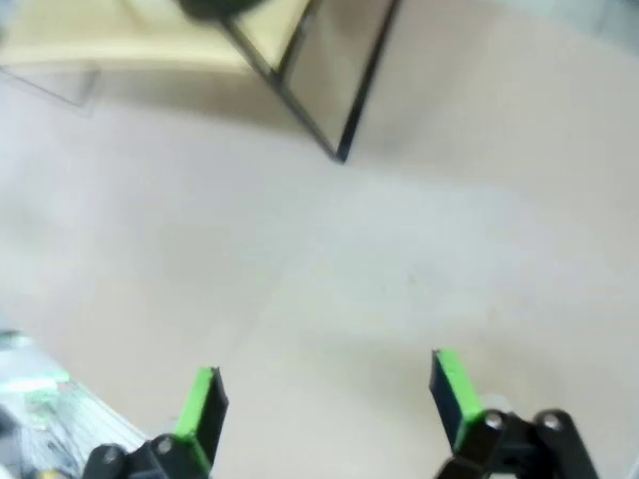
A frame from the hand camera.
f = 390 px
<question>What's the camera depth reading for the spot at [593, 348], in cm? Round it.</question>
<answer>27cm</answer>
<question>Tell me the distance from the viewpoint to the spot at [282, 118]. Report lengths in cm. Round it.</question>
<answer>38cm</answer>
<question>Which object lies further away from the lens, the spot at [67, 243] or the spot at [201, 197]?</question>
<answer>the spot at [67, 243]</answer>
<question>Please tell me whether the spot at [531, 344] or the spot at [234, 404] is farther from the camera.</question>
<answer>the spot at [234, 404]</answer>
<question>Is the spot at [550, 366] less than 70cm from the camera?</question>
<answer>yes</answer>
